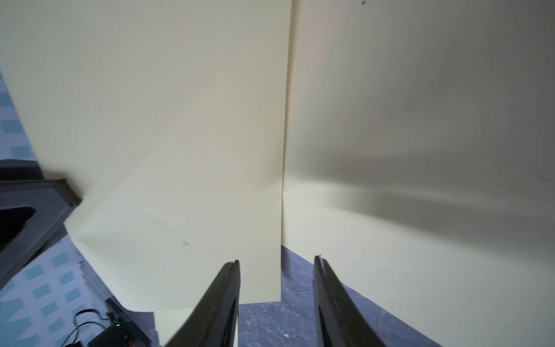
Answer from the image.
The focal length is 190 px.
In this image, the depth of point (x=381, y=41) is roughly 0.088 m.
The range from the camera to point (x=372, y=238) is 0.111 m.
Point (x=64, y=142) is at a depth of 0.108 m.
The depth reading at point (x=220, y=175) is 0.130 m.
